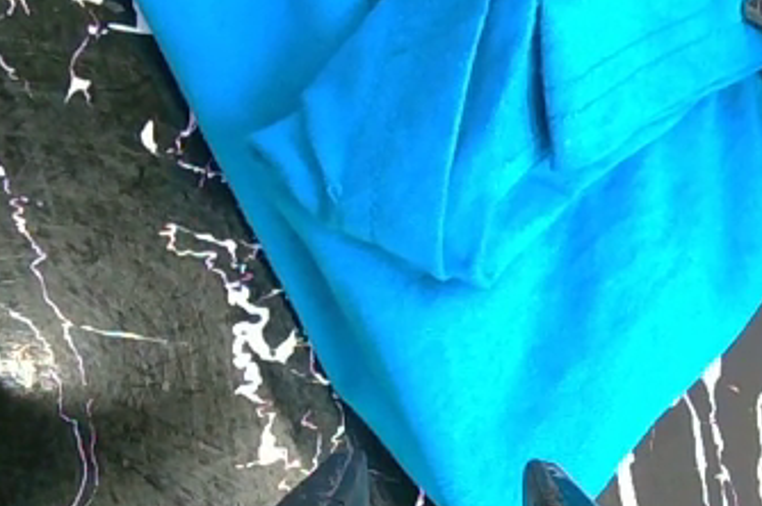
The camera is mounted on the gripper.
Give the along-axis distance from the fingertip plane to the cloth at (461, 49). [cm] around 7.7 cm
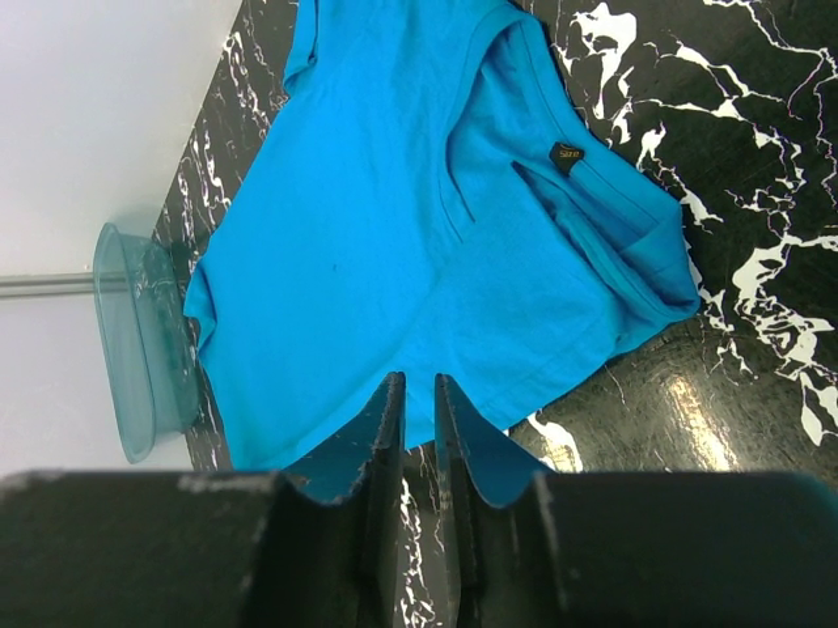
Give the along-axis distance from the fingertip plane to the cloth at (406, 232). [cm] around 21.2 cm
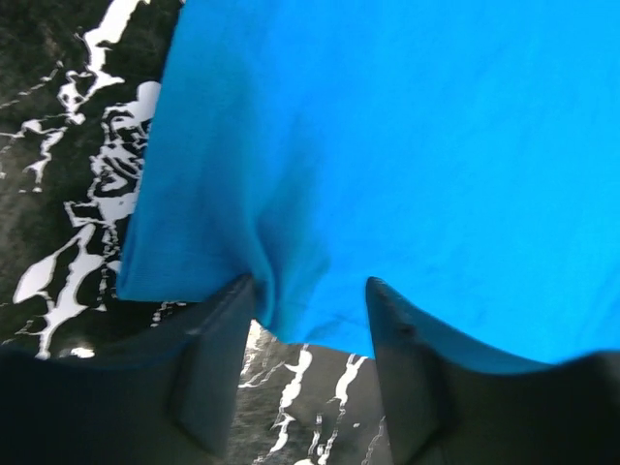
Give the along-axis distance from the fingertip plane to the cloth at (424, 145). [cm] around 7.6 cm
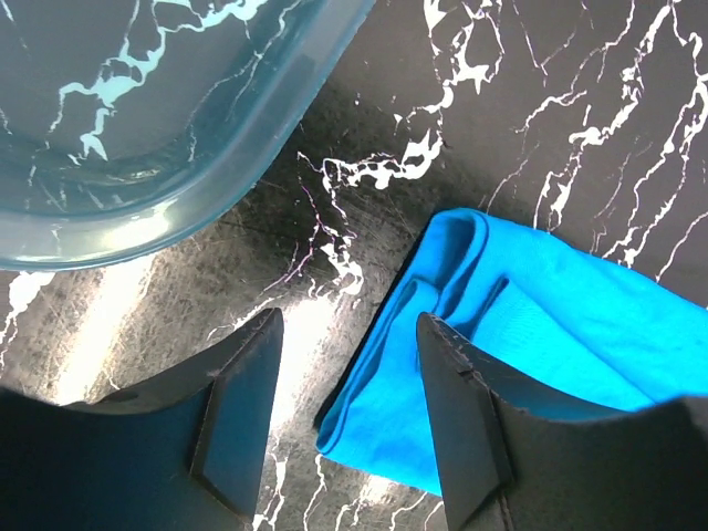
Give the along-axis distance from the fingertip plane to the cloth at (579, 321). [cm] around 6.1 cm
